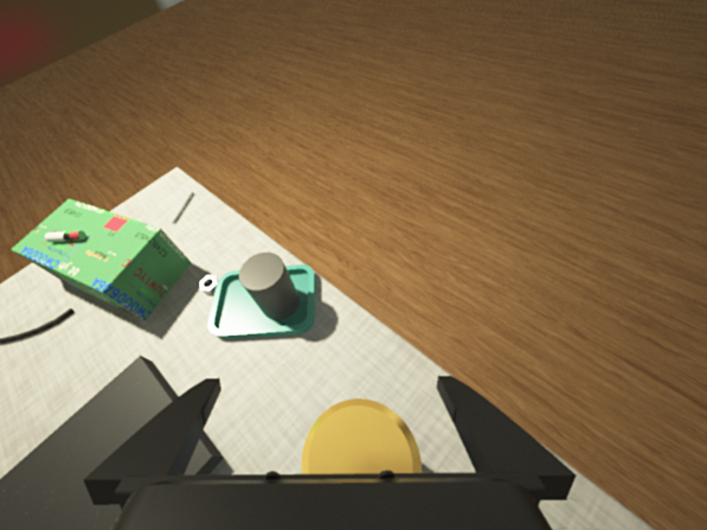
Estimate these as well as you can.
Find the gripper-frame vertical offset from the pointing axis to the can located at column 360, row 441. Report lengths in centimeters.
1.6 cm down
In the wrist view, how should the gripper be shifted to sit in line with the driver bit? Report lengths in centimeters.
21.0 cm to the left and 3.6 cm up
Compute the lateral displacement of the battery from the center of the fingertips. Report lengths in centimeters.
29.1 cm to the left
Quick one: gripper-relative move to the box located at column 51, row 476, all three components? Report lengths in centimeters.
23.3 cm to the left, 14.8 cm down and 6.2 cm forward
How far forward, along the gripper's axis, is the tray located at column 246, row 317 from the tips of the jaws? Report lengths in centimeters.
17.6 cm
